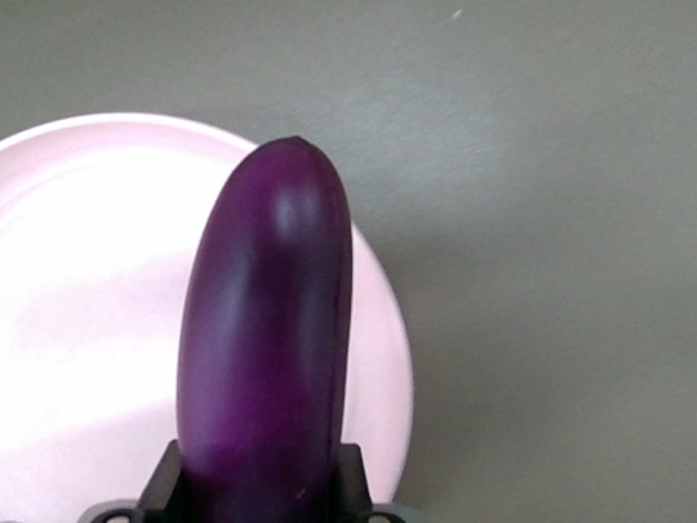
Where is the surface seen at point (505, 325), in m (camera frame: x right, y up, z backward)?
(0.059, -0.024, -0.233)

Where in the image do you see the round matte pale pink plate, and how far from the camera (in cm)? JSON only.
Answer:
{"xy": [3, 336], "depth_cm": 21.4}

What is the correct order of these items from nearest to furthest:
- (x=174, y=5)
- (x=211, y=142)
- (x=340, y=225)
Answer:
(x=340, y=225), (x=211, y=142), (x=174, y=5)

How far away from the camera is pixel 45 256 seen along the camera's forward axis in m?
0.21

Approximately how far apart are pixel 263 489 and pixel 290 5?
17.4 cm

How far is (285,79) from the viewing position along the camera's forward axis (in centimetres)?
22.3

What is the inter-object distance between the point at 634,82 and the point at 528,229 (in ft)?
0.23

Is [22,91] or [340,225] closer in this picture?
[340,225]

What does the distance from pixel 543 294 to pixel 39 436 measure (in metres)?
0.20

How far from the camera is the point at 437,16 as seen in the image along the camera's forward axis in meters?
0.23

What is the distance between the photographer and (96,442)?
21.8 cm

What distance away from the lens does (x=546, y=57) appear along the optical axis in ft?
0.75

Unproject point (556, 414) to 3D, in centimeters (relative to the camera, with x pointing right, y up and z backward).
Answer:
(7.9, -5.9, -23.7)

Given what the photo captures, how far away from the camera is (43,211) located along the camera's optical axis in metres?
0.21

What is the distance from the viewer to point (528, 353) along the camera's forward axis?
235mm

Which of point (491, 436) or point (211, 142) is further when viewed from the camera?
point (491, 436)

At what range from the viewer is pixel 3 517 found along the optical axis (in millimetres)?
213

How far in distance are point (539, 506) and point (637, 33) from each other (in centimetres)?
18.5
